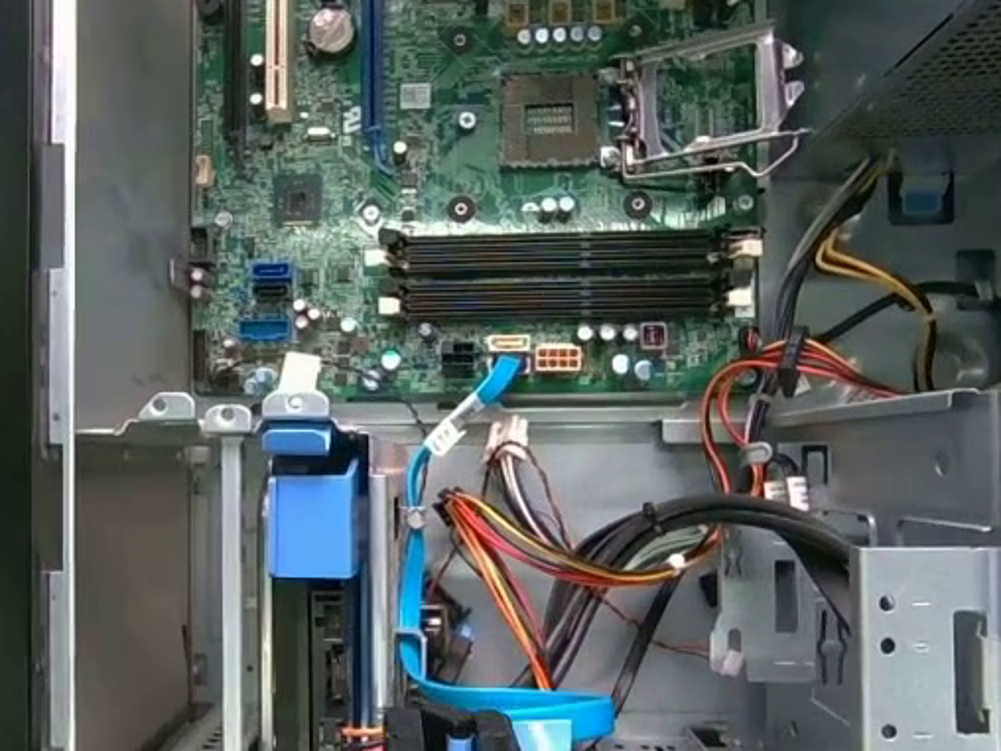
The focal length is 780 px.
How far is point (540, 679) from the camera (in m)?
0.277
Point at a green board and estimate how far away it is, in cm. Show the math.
Position in the image: (304, 200)
Opposite edges: (198, 180), (751, 180)
Size in the image = 751 - 198 = 553 px
Actual size ≈ 24.1 cm
Distance = focal length · actual size / size in the image = 780 · 24.1 / 553 = 34.0 cm
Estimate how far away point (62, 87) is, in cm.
19.8
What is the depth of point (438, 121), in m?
0.344
